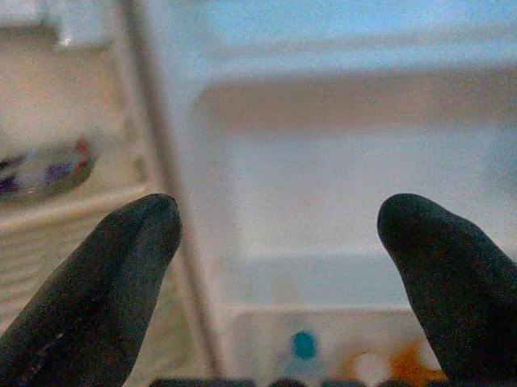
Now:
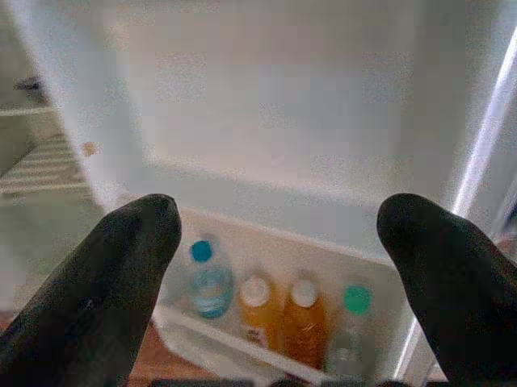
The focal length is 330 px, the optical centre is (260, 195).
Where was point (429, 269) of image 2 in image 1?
on the gripper
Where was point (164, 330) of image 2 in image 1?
out of view
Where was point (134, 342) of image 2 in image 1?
on the gripper
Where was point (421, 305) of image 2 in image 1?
on the gripper
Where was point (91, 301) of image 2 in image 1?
on the gripper
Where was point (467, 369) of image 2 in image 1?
on the gripper
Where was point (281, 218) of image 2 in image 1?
hidden
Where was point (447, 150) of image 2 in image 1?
out of view
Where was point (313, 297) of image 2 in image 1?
hidden
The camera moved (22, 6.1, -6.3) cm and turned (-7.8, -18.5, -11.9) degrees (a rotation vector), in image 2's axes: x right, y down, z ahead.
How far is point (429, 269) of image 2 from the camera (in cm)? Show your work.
Match in image 1: it moves with the camera, so can't triangulate
Depth by eye: about 8.0 cm
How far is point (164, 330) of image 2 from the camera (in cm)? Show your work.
Match in image 1: out of view, so can't triangulate
Depth by eye: about 47.4 cm
